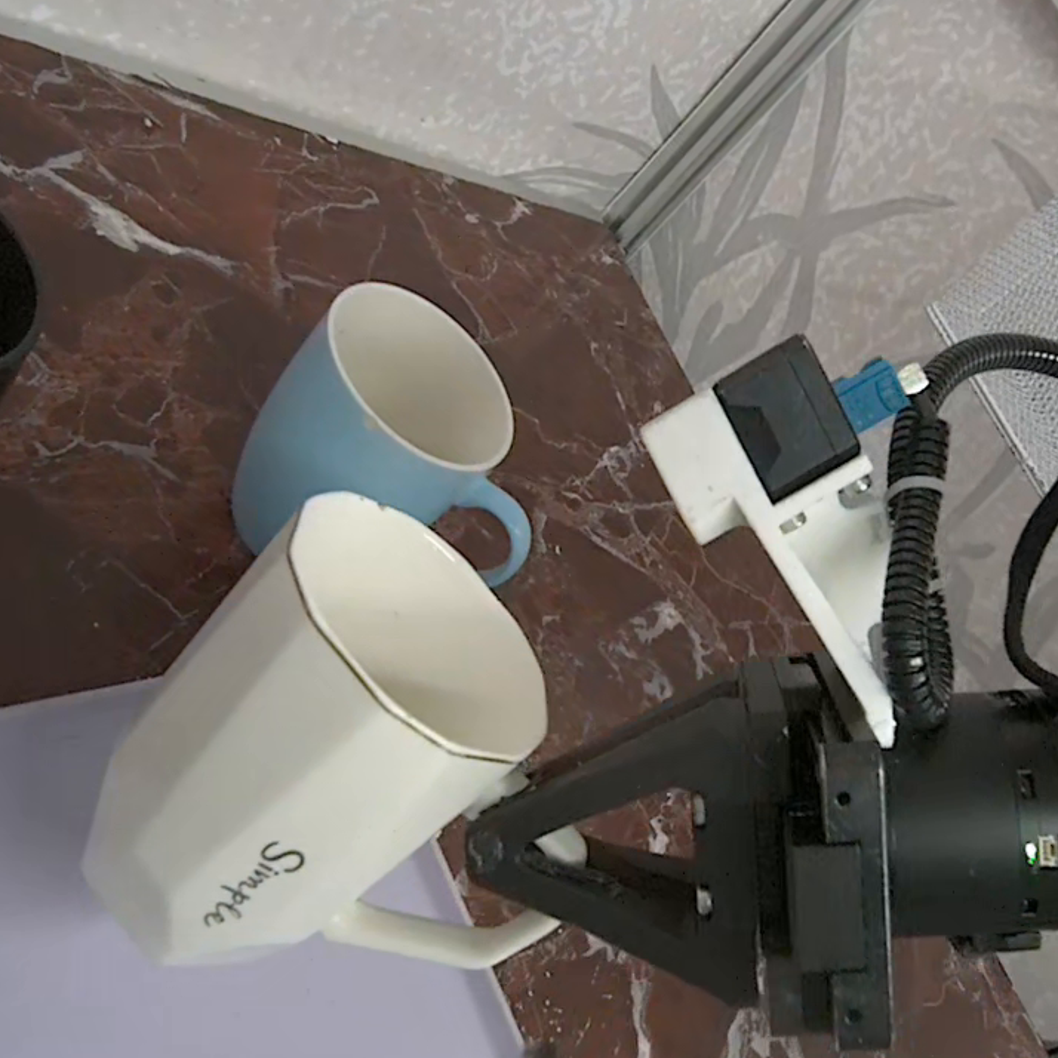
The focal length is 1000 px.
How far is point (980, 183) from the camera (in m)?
0.747
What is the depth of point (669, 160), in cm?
86.1
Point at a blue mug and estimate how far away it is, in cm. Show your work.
Location: (363, 428)
Edge pixels: (261, 408), (508, 444)
Apparent size = √((508 − 261)² + (444 − 408)²) = 250 px
Physical size ≈ 9.4 cm
Depth = focal length × physical size ÷ apparent size = 1000 × 9.4 ÷ 250 = 37.6 cm
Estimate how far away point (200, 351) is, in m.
0.453
